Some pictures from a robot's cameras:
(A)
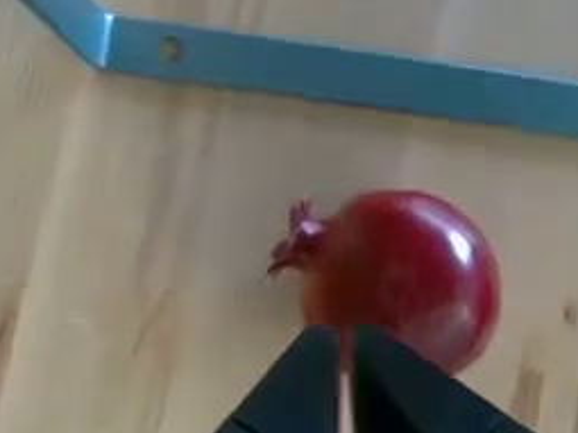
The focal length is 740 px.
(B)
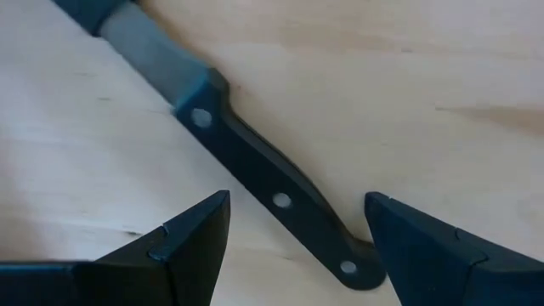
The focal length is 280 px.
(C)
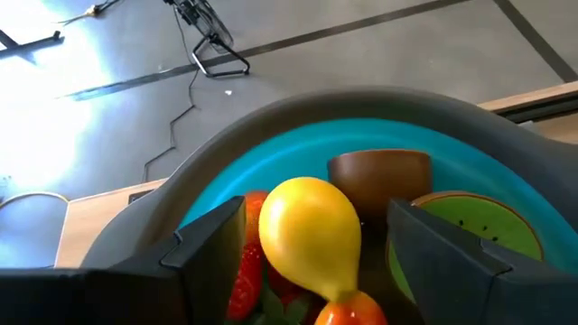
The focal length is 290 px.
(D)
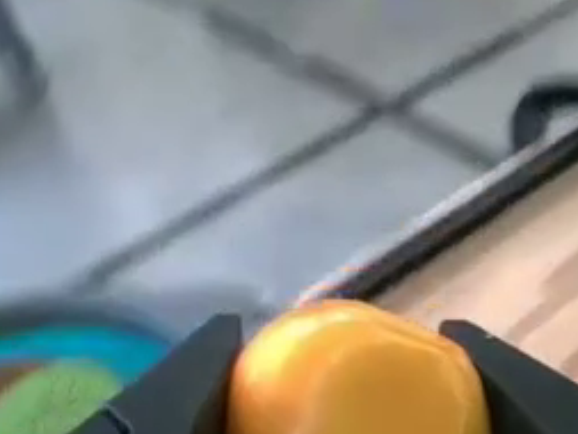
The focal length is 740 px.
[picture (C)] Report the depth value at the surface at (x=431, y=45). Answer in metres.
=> 1.602 metres.
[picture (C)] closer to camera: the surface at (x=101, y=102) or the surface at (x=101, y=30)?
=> The surface at (x=101, y=102).
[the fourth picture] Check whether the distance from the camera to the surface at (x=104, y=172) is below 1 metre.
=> No.
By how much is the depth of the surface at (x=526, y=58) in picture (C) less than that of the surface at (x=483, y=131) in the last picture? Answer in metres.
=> 0.814 metres.
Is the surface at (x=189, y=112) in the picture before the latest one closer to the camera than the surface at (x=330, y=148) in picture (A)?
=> No.
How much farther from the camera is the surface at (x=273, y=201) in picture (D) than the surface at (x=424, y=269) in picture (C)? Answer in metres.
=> 2.107 metres.
